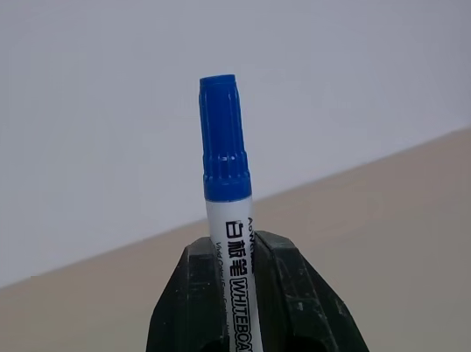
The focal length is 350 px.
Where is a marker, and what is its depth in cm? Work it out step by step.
Position in the image: (227, 171)
Endpoints: (213, 244), (254, 240)
Size in the image = sqrt((254 - 213)^2 + (244 - 240)^2) = 41 px
Physical size: about 1.1 cm
Depth = focal length * physical size / size in the image = 350 * 1.1 / 41 = 9.4 cm
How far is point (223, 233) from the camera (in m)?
0.092
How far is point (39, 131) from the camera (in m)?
0.493
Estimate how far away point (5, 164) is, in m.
0.494
